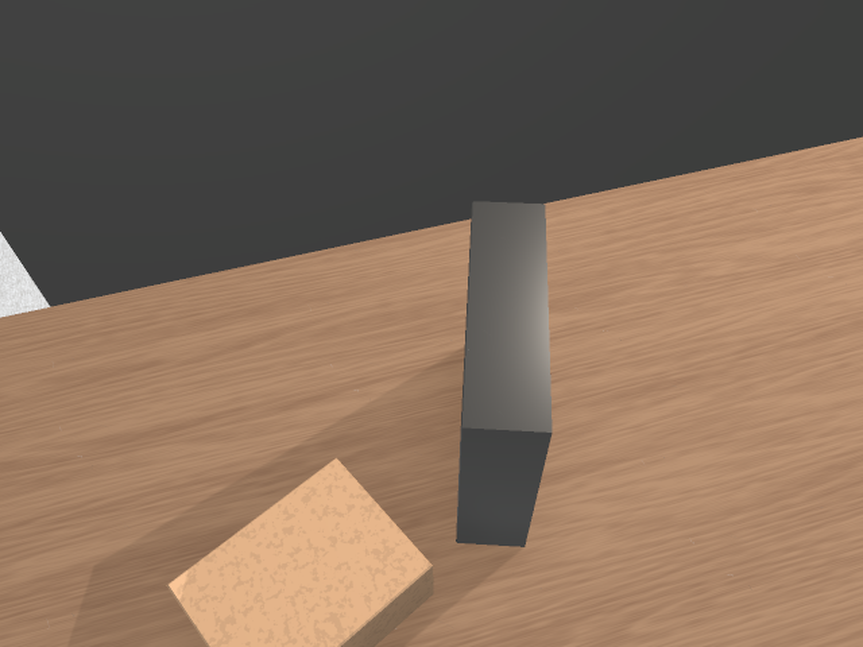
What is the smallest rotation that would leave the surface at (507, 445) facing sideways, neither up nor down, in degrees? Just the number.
0
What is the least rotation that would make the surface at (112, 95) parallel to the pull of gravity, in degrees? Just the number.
0
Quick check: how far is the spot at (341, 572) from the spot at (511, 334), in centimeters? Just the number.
12.7
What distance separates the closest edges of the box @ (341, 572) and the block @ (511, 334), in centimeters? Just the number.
2.5
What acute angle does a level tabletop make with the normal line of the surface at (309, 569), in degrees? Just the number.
90
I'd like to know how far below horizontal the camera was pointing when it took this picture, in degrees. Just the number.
53
